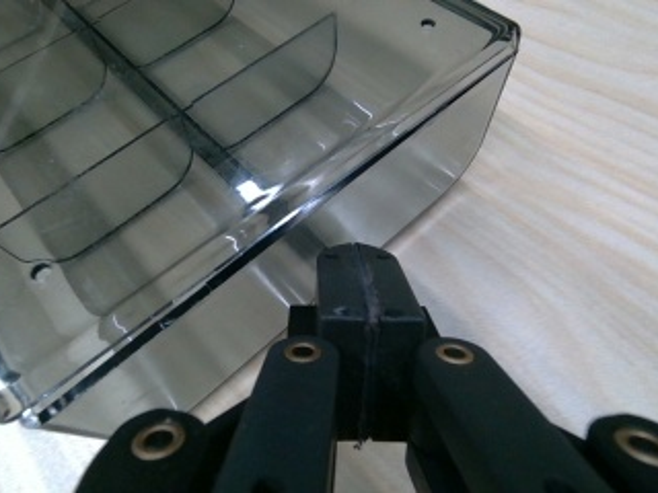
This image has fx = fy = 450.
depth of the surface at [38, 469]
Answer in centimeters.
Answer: 11 cm
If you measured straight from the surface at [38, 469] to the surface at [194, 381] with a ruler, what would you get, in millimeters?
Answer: 57 mm
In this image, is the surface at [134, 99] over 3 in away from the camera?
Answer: yes
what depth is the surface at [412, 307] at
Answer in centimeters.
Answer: 8 cm
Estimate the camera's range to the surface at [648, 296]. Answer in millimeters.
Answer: 120 mm
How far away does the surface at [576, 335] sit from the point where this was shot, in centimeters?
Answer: 12 cm
